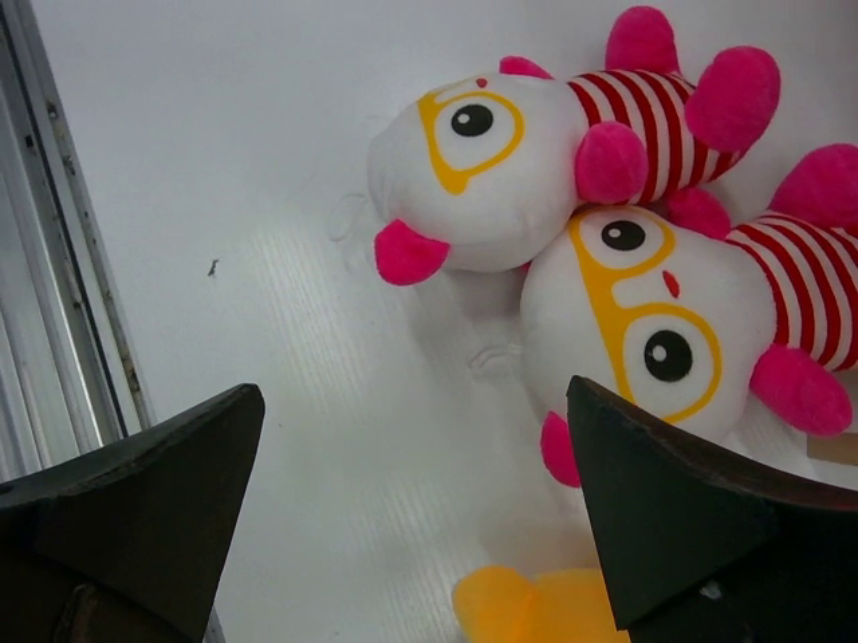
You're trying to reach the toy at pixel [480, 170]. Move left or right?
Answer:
Right for the toy at pixel [480, 170].
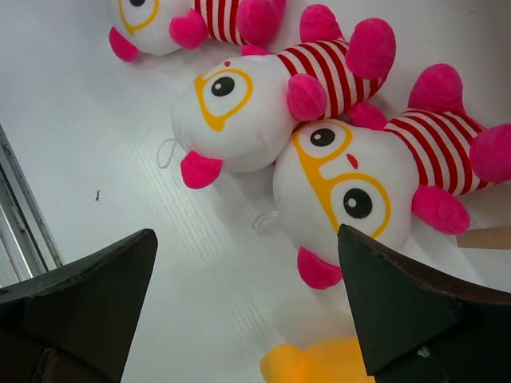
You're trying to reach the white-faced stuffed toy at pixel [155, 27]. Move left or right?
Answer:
Left for the white-faced stuffed toy at pixel [155, 27].
